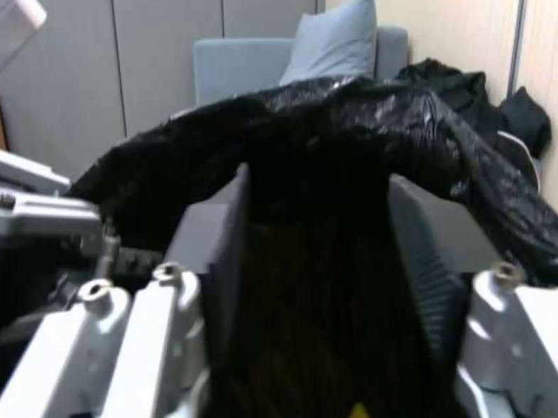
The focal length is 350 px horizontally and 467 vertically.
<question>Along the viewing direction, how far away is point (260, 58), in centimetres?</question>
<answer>Approx. 162 centimetres</answer>
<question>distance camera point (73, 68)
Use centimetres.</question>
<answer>Approx. 145 centimetres</answer>
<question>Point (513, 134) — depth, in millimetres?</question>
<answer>Approx. 802 millimetres</answer>
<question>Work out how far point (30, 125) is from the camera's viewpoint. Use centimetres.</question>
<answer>Approx. 144 centimetres</answer>
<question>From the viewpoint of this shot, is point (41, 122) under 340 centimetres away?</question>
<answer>Yep</answer>
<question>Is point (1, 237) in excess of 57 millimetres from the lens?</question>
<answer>Yep</answer>
